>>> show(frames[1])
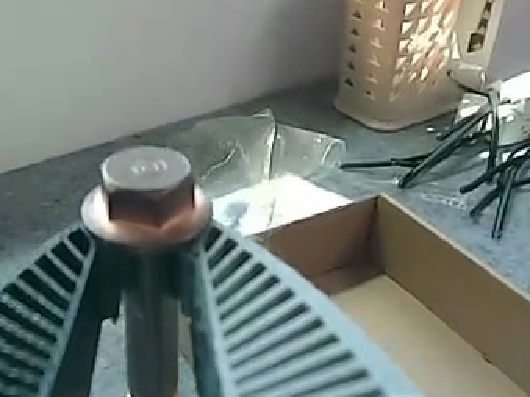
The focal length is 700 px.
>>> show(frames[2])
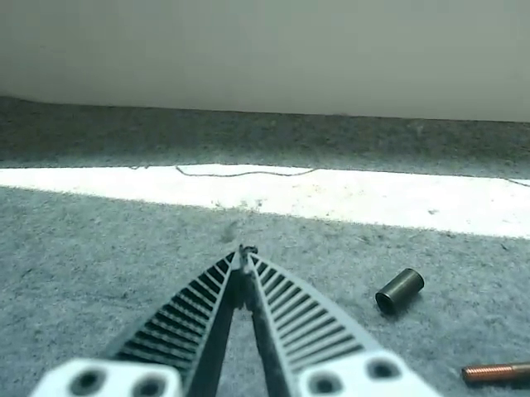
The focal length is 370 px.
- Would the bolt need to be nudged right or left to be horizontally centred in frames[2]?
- Left.
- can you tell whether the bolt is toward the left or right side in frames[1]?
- Left.
